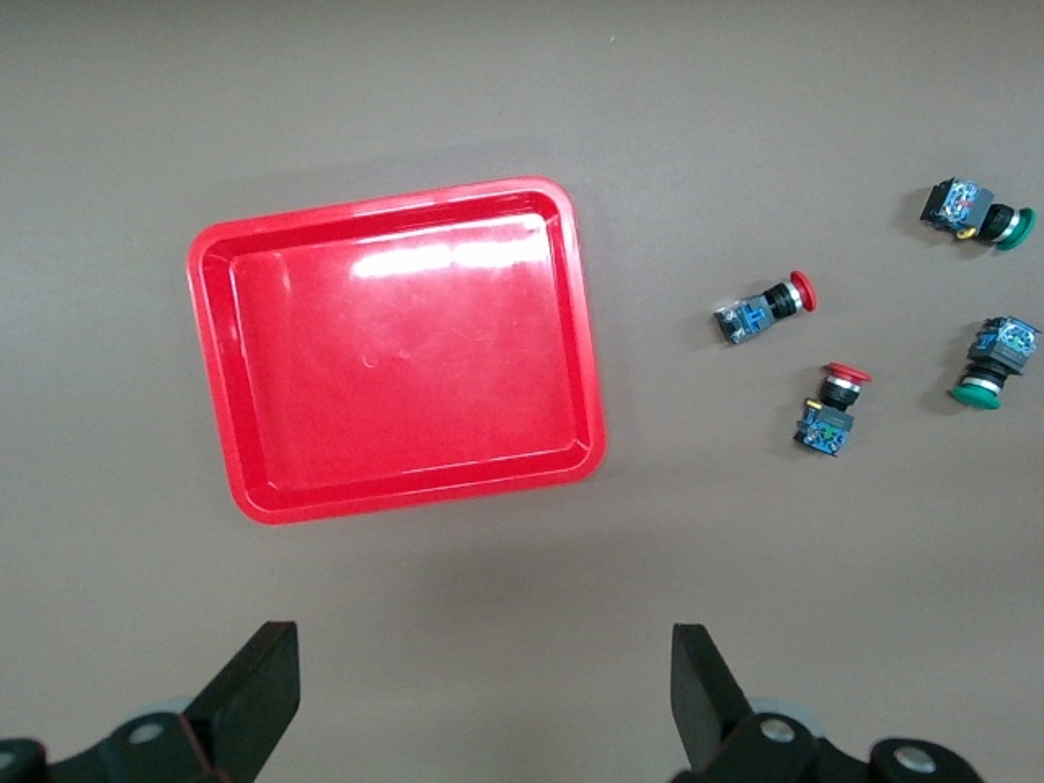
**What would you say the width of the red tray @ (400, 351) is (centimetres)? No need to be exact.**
About 33 centimetres, judging by the image.

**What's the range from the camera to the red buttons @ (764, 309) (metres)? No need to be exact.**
The depth is 0.54 metres.

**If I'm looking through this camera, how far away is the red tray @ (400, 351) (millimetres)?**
568 millimetres.

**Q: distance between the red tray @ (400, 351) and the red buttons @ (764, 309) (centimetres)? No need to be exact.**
About 32 centimetres.

